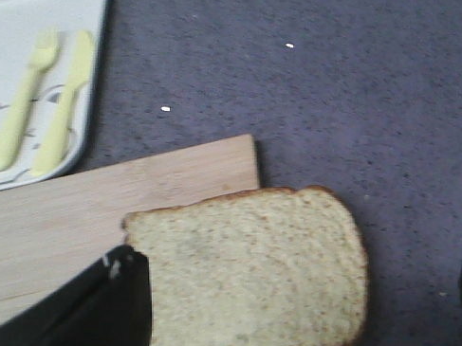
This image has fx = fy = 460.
How far in front of the tool tip does the bread sit along the gripper's axis, ignoring sideways offset?

approx. 5.2 inches

How much space is there between your fingertips and the wooden cutting board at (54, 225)?

approx. 10.9 inches

Operator check: the bread left or right of TCP?

left

